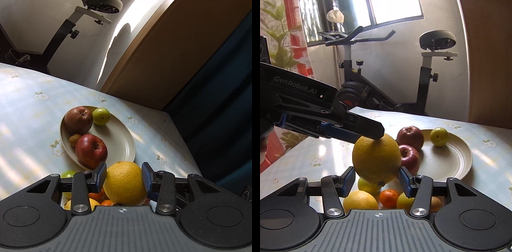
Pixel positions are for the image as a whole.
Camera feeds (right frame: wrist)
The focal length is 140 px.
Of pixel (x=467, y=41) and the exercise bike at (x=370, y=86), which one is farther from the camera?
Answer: The exercise bike at (x=370, y=86)
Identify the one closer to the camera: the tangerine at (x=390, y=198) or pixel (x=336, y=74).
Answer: The tangerine at (x=390, y=198)
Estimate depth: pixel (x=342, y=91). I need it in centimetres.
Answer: About 111.3 centimetres
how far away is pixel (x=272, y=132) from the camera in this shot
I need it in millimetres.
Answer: About 628 millimetres
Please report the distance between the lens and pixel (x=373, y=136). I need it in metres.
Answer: About 0.122 metres
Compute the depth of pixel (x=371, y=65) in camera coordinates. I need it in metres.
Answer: About 1.229 metres
